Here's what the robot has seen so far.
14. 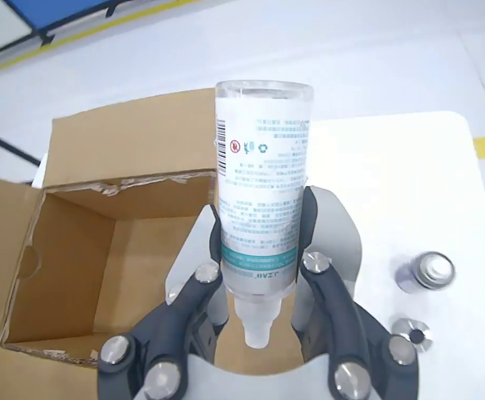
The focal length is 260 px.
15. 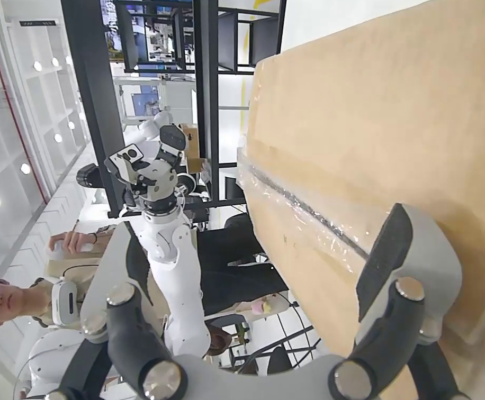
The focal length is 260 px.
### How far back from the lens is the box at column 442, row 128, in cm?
About 8.8 cm.

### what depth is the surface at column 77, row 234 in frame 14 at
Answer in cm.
46.9 cm from the camera.

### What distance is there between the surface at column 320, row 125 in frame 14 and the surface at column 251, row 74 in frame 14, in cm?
Best guess: 112.7 cm.

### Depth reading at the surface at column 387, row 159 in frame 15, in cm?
Close to 11.4 cm.

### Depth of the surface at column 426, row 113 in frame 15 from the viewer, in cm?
Roughly 9.4 cm from the viewpoint.

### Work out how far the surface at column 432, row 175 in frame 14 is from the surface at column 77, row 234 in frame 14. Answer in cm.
Roughly 61.0 cm.

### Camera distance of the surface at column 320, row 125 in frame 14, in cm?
48.2 cm, roughly.

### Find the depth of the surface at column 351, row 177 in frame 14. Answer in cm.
About 42.7 cm from the camera.

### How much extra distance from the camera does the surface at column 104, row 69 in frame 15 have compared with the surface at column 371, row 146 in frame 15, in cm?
The surface at column 104, row 69 in frame 15 is farther by 67.1 cm.

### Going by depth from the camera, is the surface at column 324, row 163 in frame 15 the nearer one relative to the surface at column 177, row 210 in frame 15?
Yes

